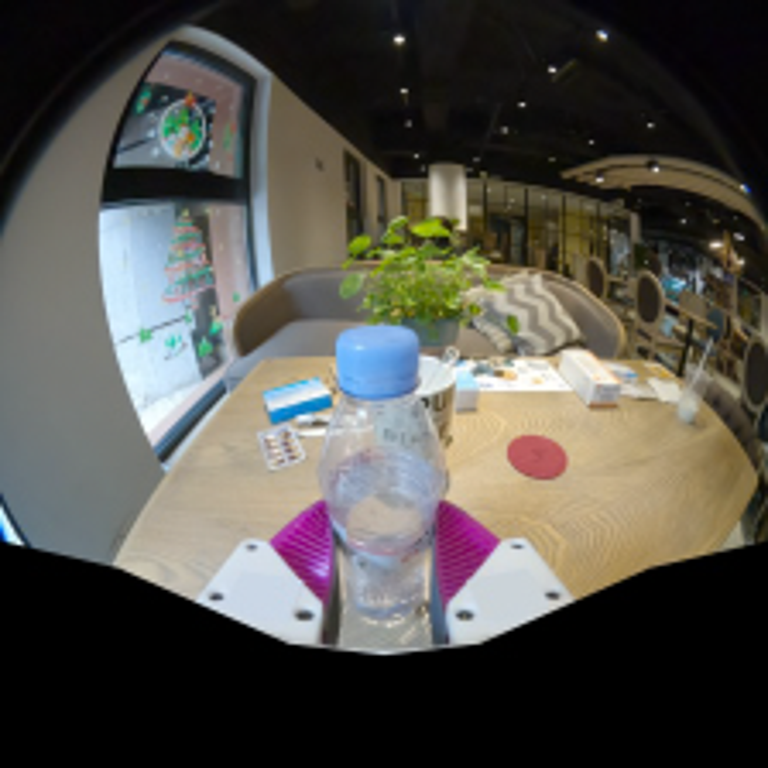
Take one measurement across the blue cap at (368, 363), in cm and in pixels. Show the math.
Real size: about 2.5 cm
Opposite edges: (337, 363), (416, 363)
Apparent size = 416 - 337 = 79 px
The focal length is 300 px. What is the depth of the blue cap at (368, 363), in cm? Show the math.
Distance = focal length * real size / apparent size = 300 * 2.5 / 79 = 9.5 cm
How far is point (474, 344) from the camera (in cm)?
129.1
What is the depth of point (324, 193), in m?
2.449
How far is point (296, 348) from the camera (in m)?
1.209
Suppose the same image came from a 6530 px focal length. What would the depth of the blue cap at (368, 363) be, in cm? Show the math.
Distance = focal length * real size / apparent size = 6530 * 2.5 / 79 = 206.6 cm
